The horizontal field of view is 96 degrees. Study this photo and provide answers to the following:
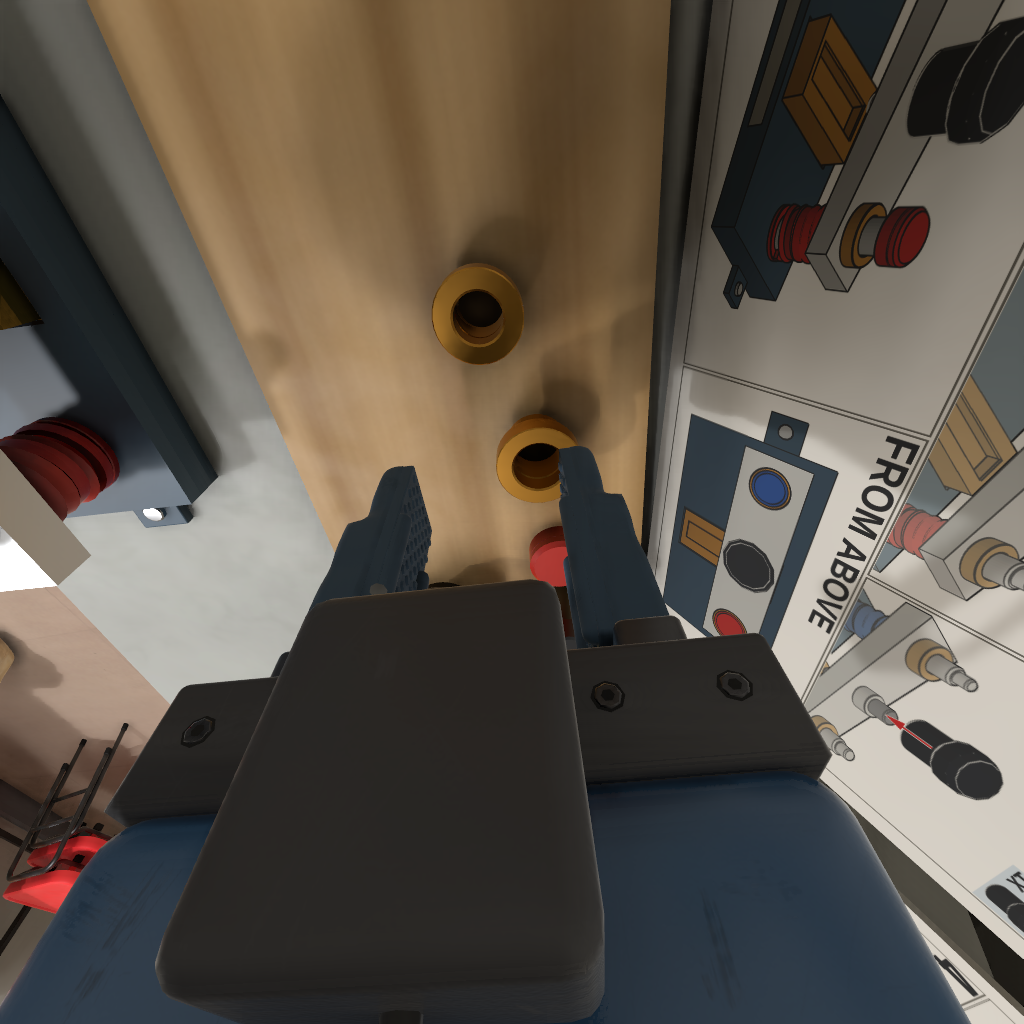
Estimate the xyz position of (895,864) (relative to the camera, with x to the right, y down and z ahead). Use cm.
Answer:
(23.6, 21.7, 28.5)

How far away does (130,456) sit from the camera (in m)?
0.197

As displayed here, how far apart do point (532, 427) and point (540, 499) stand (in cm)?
3.2

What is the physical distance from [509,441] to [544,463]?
0.108 ft

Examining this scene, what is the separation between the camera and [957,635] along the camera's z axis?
138mm

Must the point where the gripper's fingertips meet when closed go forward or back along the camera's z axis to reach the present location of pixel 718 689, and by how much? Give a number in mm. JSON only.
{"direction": "back", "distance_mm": 93}

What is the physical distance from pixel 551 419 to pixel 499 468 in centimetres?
3.2

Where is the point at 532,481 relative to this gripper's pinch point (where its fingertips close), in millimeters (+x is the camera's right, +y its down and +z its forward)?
(15, -6, 34)

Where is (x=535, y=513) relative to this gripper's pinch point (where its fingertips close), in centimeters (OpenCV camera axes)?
(1.8, 0.8, 6.6)

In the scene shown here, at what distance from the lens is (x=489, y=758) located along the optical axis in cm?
3.9

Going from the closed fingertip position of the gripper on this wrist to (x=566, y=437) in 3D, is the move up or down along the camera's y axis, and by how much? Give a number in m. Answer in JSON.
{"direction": "up", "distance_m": 0.021}

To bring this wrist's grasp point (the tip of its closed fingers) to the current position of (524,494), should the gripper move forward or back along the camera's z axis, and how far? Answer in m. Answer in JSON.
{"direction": "forward", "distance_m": 0.031}

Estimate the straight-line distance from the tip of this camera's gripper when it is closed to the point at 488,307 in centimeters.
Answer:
6.9

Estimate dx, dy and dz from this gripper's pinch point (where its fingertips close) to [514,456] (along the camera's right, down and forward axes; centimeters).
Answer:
(0.8, -1.5, 2.1)

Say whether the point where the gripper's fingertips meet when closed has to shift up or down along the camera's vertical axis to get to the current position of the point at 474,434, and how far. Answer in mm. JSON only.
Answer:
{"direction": "up", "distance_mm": 26}

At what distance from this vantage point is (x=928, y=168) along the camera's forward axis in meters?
0.108

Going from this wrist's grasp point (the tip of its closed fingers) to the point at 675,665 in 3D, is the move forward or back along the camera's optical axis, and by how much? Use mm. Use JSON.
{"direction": "back", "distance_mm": 89}

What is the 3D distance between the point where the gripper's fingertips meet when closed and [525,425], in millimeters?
34

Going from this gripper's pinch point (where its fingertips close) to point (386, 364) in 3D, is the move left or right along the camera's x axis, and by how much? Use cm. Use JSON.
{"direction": "left", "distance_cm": 4.2}

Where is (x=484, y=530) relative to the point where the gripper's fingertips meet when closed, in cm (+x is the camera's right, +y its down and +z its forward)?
(-0.7, 1.6, 7.2)
